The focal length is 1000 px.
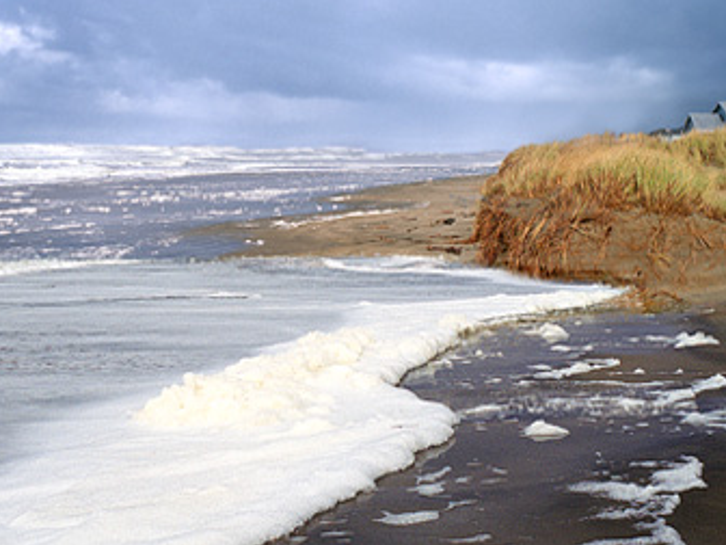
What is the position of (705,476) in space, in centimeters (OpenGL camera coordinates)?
(150, -89, -457)

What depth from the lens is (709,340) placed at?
844 cm

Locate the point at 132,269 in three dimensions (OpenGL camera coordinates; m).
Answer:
(-3.60, 0.05, -15.52)

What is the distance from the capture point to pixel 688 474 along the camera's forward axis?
15.1 feet

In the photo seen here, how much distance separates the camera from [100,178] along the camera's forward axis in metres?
53.0

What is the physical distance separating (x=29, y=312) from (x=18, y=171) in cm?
5203

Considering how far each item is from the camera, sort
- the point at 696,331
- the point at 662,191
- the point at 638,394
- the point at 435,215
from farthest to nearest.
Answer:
1. the point at 435,215
2. the point at 662,191
3. the point at 696,331
4. the point at 638,394

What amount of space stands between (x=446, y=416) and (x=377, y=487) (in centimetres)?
132

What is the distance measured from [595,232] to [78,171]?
52984 mm

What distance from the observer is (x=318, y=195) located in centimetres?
3673

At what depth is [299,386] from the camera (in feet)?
21.1

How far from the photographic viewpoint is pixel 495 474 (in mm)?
4794

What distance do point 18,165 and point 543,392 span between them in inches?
2774

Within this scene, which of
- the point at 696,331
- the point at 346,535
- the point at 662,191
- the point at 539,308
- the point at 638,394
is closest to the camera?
the point at 346,535

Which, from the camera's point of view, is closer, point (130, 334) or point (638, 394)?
point (638, 394)

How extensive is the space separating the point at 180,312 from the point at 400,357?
12.7ft

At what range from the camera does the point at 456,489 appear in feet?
15.1

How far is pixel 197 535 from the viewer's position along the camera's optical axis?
3.86 metres

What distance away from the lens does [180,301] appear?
11.7 m

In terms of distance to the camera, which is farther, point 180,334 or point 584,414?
point 180,334

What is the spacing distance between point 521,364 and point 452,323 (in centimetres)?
162

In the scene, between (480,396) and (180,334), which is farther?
(180,334)

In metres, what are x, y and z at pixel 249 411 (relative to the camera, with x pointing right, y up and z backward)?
(-0.66, -0.80, -5.80)
